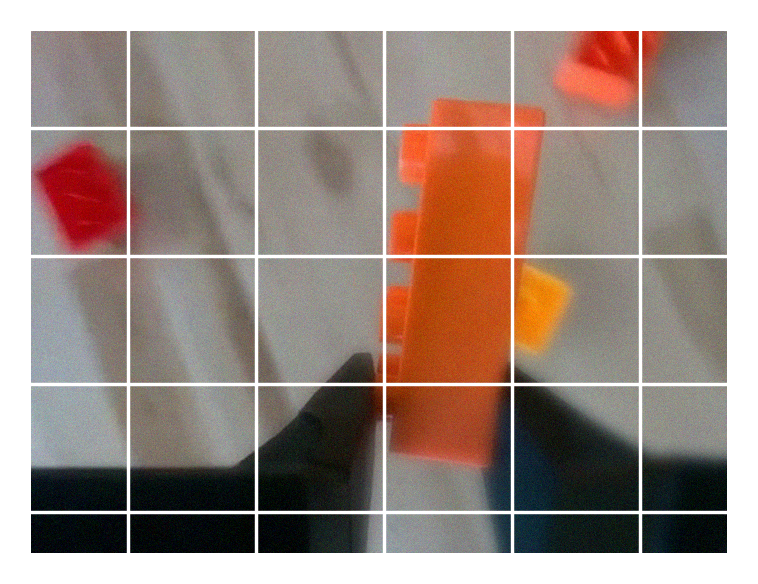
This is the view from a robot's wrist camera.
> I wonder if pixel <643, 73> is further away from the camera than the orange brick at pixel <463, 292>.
Yes
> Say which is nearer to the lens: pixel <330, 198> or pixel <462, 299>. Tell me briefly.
Pixel <462, 299> is nearer the lens.
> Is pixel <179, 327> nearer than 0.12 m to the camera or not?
No
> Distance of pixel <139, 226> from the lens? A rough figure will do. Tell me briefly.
I'd say 0.25 m.
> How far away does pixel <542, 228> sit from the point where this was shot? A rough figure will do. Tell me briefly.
Pixel <542, 228> sits about 0.22 m away.
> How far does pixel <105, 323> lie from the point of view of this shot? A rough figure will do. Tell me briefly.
The depth is 0.25 m.
